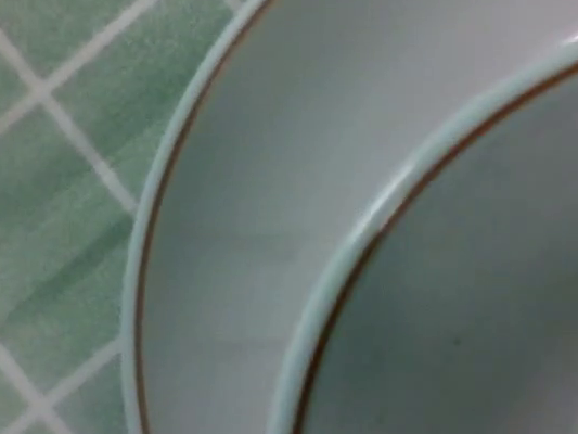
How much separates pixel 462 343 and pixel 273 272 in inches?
1.41

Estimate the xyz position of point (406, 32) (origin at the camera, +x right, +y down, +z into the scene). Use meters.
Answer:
(0.020, -0.032, 0.172)

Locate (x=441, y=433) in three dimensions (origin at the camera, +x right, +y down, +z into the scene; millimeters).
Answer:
(27, 39, 175)

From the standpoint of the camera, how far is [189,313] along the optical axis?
0.176 m

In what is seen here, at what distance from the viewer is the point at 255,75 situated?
16.9cm

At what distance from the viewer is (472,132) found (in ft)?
0.557

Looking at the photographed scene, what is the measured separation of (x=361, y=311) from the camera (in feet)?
0.558

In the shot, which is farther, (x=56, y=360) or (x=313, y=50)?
(x=56, y=360)

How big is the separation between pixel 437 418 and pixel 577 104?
5.9 centimetres

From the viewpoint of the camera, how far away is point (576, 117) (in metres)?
0.166

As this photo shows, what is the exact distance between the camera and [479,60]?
17.4 cm

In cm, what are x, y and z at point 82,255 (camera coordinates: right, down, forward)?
(-4.0, 0.8, 19.0)

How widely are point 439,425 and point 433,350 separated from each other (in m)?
0.014

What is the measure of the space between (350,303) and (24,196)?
68 mm

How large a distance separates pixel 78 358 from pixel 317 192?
5.8 centimetres

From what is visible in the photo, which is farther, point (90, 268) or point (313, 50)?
point (90, 268)

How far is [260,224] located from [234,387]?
30 millimetres

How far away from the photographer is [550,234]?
0.170 meters

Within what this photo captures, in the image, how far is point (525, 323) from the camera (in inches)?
6.77

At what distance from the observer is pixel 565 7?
171 mm
